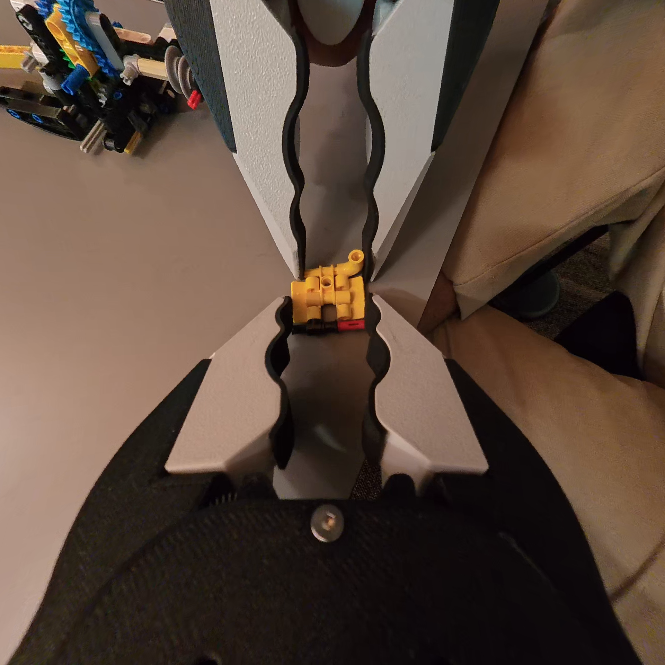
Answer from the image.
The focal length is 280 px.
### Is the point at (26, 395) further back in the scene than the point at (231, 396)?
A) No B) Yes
B

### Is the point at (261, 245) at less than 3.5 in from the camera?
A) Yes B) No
B

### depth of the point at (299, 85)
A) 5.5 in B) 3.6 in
B

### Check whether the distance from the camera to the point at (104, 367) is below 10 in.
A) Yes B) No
A

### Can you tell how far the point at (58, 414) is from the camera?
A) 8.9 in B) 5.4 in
B

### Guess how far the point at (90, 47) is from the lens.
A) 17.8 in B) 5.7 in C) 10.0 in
B

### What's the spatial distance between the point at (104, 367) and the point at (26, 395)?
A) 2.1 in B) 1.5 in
B

